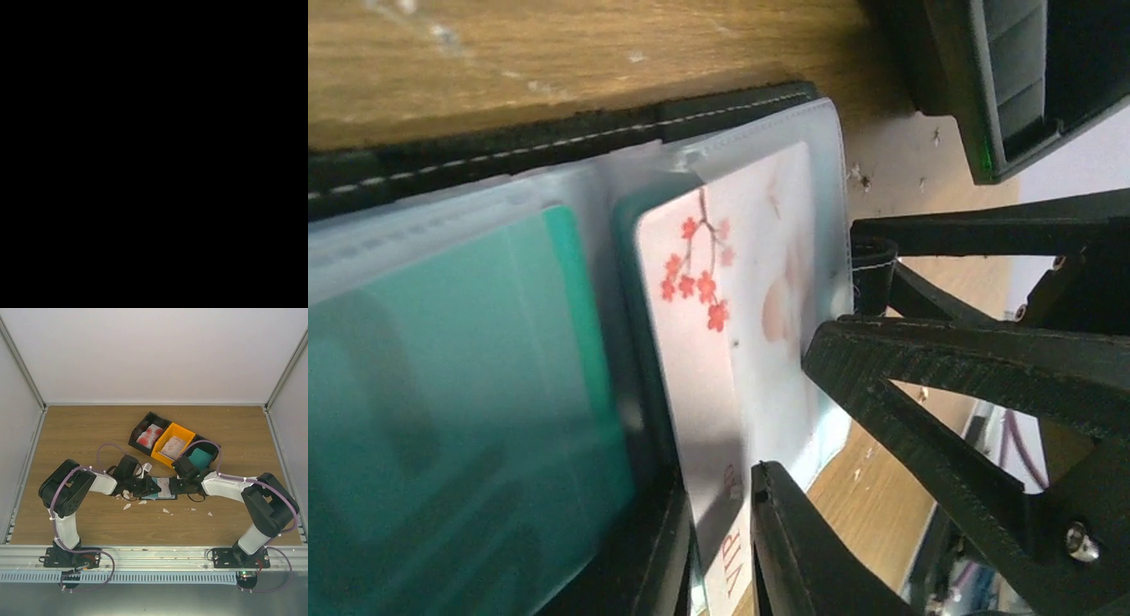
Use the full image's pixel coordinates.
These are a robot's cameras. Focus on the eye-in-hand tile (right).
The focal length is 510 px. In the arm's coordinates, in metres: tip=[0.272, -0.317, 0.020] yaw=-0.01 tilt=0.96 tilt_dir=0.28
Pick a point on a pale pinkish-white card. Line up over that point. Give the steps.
Pale pinkish-white card: at (739, 334)
Where the gripper would land: (720, 493)
Gap right in the image: about 0.002 m
Gap up in the image: about 0.031 m
Image right, in the arm's axes = (cos(yaw), sin(yaw)) = (cos(-0.01), sin(-0.01)) = (1.000, -0.010)
Image up, in the arm's axes = (-sin(yaw), cos(yaw)) = (0.010, 1.000)
Move = gap right * image right + gap up * image up = 0.002 * (1.000, -0.010) + 0.031 * (0.010, 1.000) = (0.002, 0.031) m
Goal = tip + move = (0.272, -0.317) + (0.002, 0.031) = (0.274, -0.286) m
Distance to move = sqrt(0.002^2 + 0.031^2) = 0.031 m
Lined up already (within 0.02 m)? 0.031 >= 0.02, so no
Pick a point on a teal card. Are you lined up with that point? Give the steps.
Teal card: at (450, 386)
Where the gripper would land: (720, 493)
Gap right in the image: about -0.046 m
Gap up in the image: about 0.036 m
Image right, in the arm's axes = (cos(yaw), sin(yaw)) = (cos(-0.01), sin(-0.01)) = (1.000, -0.010)
Image up, in the arm's axes = (-sin(yaw), cos(yaw)) = (0.010, 1.000)
Move = gap right * image right + gap up * image up = -0.046 * (1.000, -0.010) + 0.036 * (0.010, 1.000) = (-0.046, 0.036) m
Goal = tip + move = (0.272, -0.317) + (-0.046, 0.036) = (0.226, -0.281) m
Distance to move = sqrt((-0.046)^2 + 0.036^2) = 0.058 m
Lined up (within 0.02 m)? 0.058 >= 0.02, so no
